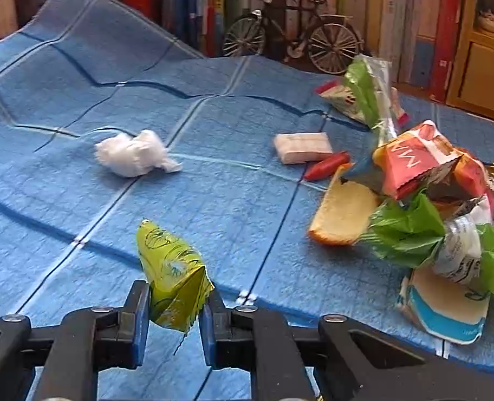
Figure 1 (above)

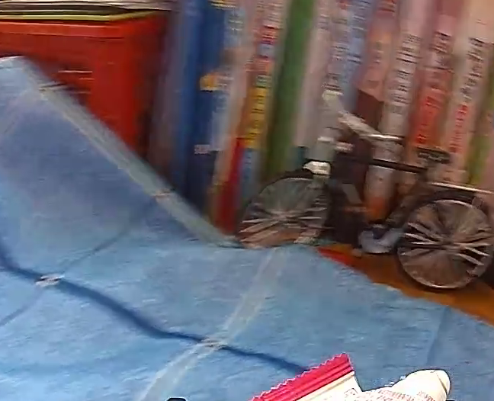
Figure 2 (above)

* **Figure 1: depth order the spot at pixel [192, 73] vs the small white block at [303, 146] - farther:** the spot at pixel [192, 73]
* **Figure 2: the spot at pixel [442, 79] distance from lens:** 33.4 cm
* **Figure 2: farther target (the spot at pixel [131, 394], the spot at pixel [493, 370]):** the spot at pixel [493, 370]
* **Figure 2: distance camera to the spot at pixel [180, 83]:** 36.9 cm
